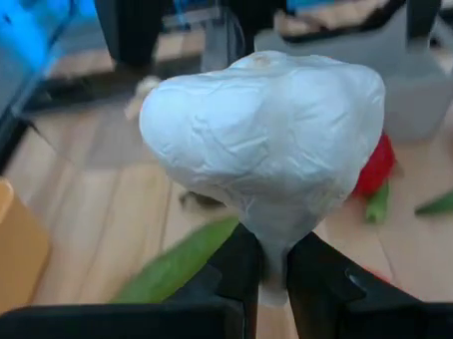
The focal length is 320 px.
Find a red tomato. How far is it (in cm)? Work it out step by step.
Pixel: (376, 169)
Edge pixels: (363, 194), (390, 146)
Size in pixels = √((390 - 363)² + (194 - 146)²) = 55 px
Physical size ≈ 4.8 cm
Depth = focal length × physical size / size in pixels = 320 × 4.8 / 55 = 27.9 cm
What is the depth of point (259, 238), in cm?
8.6
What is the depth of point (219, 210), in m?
0.33
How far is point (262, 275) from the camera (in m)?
0.09
